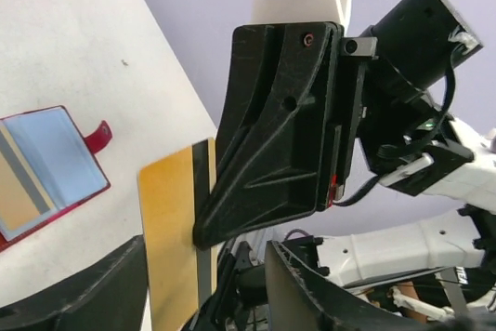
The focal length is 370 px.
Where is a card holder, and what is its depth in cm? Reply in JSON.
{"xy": [18, 171], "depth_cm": 32.0}
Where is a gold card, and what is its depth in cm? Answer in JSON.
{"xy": [176, 183], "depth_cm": 14.8}
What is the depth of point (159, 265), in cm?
15.0
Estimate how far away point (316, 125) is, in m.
0.19
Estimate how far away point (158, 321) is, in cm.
15.5
